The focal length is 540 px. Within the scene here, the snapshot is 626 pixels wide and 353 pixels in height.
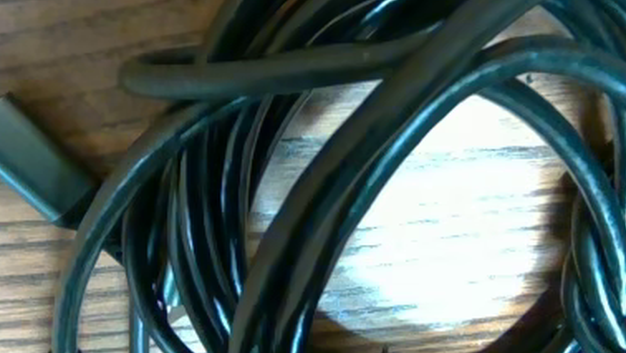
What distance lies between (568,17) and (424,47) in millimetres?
33

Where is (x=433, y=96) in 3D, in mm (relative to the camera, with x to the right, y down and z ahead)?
(15, -10, 66)

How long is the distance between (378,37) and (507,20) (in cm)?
2.1

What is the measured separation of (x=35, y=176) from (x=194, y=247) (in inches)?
1.15

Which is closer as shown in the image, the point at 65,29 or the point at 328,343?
the point at 65,29

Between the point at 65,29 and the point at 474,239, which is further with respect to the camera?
the point at 474,239

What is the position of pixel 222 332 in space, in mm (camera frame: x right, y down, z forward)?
(-16, 28, 96)

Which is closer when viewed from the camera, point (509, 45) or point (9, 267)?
point (509, 45)

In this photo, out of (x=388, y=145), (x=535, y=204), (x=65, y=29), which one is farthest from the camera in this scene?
(x=535, y=204)

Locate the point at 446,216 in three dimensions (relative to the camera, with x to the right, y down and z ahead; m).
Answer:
(0.027, 0.008, 0.110)

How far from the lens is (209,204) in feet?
0.30

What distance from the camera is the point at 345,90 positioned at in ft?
0.32

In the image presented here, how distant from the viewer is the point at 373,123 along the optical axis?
2.63 inches

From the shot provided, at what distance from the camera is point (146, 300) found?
10.1cm

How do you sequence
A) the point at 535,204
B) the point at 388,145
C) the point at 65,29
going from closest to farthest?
the point at 388,145
the point at 65,29
the point at 535,204

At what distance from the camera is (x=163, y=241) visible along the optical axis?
0.10 meters

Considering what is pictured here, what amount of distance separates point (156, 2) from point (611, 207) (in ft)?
0.28

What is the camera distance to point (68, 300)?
0.10 meters

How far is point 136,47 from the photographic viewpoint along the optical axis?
0.09 metres

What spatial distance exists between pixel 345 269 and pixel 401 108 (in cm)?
5.5

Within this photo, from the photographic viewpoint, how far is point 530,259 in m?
0.12

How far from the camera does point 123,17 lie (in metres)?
0.09
